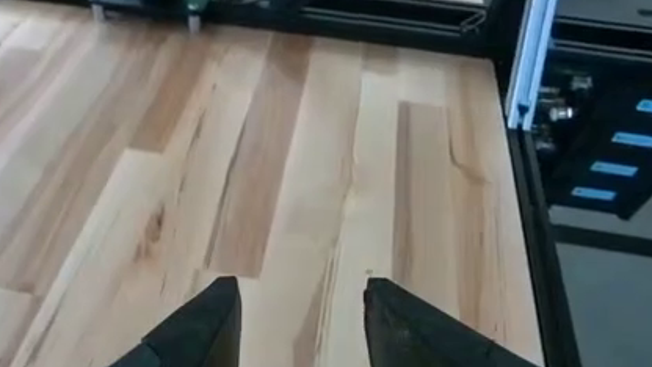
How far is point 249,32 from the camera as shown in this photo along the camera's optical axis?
0.543 metres

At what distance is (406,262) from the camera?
36.2 cm

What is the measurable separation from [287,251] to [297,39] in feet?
0.886

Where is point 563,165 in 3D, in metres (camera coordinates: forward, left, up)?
(0.627, -0.272, 0.020)

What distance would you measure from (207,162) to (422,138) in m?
0.185

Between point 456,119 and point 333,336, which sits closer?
point 333,336

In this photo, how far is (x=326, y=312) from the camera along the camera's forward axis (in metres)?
0.327

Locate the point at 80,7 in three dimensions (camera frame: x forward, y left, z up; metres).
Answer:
(0.543, 0.272, 0.196)

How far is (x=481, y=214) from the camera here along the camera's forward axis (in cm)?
40.3

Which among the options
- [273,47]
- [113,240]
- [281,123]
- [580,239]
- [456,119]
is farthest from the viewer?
[580,239]

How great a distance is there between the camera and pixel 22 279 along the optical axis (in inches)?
12.22

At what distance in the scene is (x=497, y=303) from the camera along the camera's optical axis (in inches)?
13.73

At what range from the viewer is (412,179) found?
0.420 metres

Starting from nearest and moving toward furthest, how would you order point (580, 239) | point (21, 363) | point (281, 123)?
point (21, 363) < point (281, 123) < point (580, 239)

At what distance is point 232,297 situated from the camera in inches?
3.57

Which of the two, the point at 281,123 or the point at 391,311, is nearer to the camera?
the point at 391,311

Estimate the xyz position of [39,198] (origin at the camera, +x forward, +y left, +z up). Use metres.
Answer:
(0.358, 0.215, -0.011)

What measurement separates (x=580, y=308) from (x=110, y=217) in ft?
4.329

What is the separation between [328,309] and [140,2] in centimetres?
38.7

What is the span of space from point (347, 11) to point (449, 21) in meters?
0.110

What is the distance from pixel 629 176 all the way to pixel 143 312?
56.7 centimetres

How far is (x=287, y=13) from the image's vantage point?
1.760ft

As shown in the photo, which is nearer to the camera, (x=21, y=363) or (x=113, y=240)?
(x=21, y=363)
